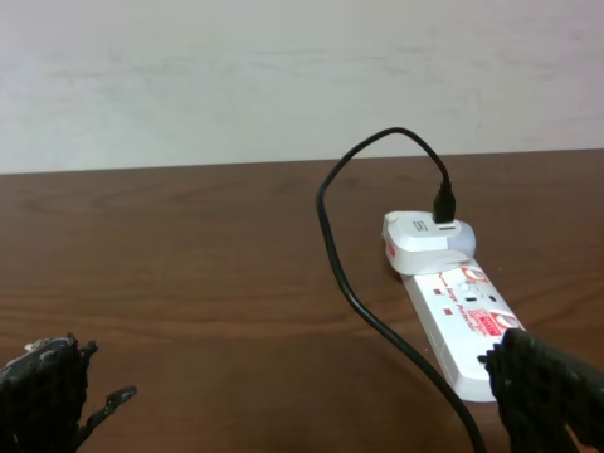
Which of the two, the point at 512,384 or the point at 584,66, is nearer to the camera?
the point at 512,384

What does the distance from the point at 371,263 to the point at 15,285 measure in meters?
0.340

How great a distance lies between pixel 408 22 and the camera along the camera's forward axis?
530 mm

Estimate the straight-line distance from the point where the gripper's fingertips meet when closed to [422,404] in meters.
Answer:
0.207

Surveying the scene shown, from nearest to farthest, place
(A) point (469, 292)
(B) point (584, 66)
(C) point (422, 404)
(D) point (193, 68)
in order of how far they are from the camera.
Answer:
(C) point (422, 404) < (A) point (469, 292) < (D) point (193, 68) < (B) point (584, 66)

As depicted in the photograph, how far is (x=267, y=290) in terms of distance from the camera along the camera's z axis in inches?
14.31

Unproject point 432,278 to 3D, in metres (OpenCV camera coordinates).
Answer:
(0.106, 0.043, 0.340)

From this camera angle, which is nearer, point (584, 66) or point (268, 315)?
point (268, 315)

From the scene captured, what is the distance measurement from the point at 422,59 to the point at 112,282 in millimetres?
474

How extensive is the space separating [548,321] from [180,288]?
309 mm

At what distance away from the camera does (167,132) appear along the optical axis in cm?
57.3

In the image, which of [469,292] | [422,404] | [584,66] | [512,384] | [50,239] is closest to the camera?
[512,384]

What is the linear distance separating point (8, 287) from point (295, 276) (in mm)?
272

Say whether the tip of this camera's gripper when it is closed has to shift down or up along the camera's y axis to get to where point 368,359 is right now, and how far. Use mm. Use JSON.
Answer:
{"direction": "down", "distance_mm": 61}

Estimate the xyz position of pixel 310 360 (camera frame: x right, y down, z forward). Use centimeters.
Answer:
(0.6, 9.7, 29.7)

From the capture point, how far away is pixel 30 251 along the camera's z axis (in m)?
0.420

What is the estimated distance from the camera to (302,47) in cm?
53.4

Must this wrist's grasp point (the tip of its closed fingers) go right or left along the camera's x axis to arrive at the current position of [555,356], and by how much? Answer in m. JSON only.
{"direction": "right", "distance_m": 0.053}

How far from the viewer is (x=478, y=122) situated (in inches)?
23.91

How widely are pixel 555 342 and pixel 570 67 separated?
440 millimetres

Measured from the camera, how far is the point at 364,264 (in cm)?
39.1

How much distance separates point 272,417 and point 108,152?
47.4 cm

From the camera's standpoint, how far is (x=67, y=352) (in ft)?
0.283

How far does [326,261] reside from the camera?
398 millimetres

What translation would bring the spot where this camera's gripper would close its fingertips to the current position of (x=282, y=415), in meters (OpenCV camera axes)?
(-0.007, 0.086, 0.165)

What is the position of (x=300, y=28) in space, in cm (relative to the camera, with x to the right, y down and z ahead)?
(-0.3, -25.5, 52.2)

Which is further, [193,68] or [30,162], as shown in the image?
[30,162]
